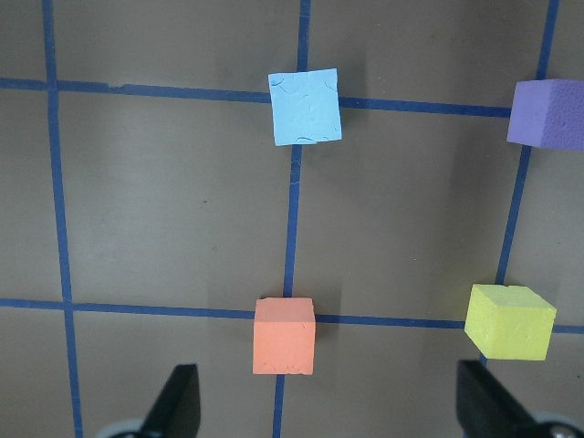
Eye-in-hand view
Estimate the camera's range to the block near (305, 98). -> 14.3 in
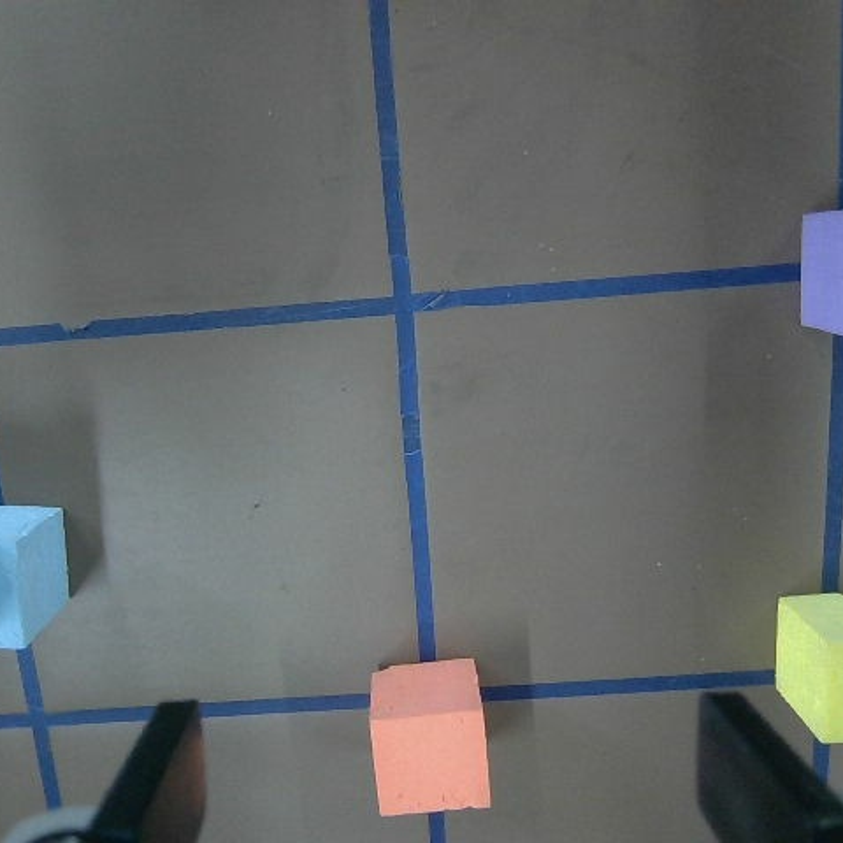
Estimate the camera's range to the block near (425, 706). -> 17.4 in
